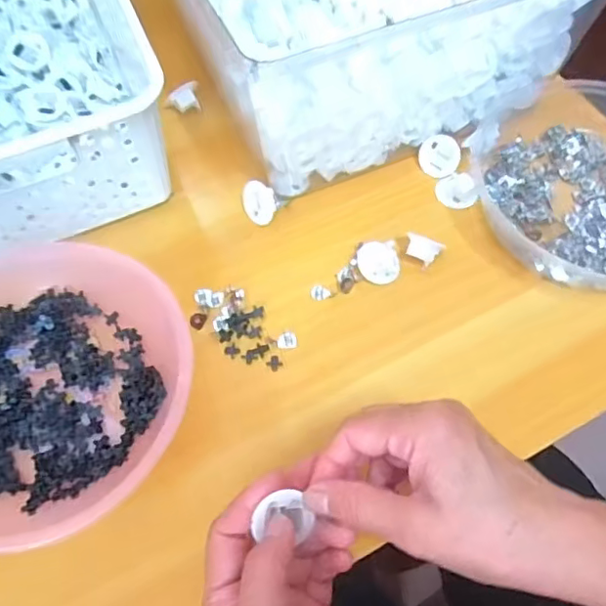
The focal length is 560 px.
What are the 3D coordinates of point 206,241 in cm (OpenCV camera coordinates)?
(-7.4, -4.7, 43.1)

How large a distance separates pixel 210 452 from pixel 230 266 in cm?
13.8

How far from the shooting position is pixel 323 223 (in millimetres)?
448

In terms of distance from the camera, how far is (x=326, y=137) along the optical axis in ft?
1.366

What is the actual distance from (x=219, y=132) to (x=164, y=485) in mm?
292

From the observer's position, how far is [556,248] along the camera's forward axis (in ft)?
1.379

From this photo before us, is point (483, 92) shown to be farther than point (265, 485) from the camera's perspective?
Yes

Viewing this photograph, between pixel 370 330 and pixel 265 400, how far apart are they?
88 millimetres

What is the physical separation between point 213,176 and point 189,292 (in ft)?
0.367

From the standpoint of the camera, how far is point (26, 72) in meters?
0.488

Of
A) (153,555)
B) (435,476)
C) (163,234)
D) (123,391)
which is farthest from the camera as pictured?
(163,234)

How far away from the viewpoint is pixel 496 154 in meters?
0.462

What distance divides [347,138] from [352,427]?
0.231 meters

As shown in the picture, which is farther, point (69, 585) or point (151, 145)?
point (151, 145)

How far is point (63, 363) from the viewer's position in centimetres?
38.1

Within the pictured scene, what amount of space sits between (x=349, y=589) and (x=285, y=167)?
0.342 meters

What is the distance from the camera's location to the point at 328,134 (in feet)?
1.363

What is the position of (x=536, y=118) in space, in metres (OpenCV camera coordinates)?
(0.197, -0.156, 0.477)

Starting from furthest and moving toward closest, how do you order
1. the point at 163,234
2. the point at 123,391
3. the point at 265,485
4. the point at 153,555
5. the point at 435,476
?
the point at 163,234, the point at 123,391, the point at 153,555, the point at 265,485, the point at 435,476

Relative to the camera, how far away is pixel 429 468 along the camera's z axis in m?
0.255

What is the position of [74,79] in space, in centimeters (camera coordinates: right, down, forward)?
(-19.8, -19.4, 49.0)

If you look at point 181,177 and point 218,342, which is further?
point 181,177

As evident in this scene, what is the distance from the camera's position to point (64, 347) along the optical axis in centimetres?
38.6
